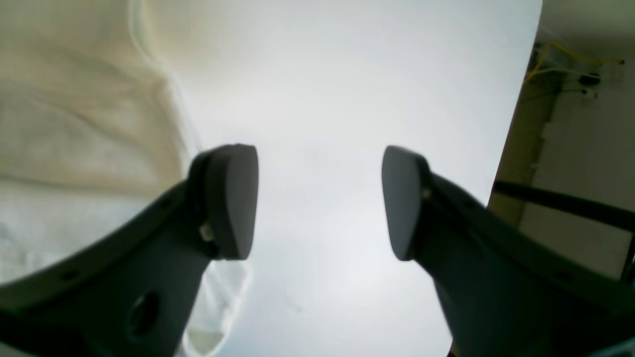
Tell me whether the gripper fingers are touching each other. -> No, there is a clear gap between them.
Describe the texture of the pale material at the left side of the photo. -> soft, wrinkled and folded
Say the depth of the point at (589, 241). Use m. Roughly is fine. -> The camera is 1.07 m from the point at (589, 241).
distance from camera to the point at (564, 223) in m? Roughly is fine. -> It's about 1.15 m away.
distance camera the point at (75, 124)
Use m. Roughly is fine. -> It's about 0.16 m away.
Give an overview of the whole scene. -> Two dark, blurry gripper fingers reach in from the bottom over a plain white surface. Crumpled pale material with a beige area lies on the left. Past the edge of the surface on the right is a darker area with a black bar and some thin yellow cable.
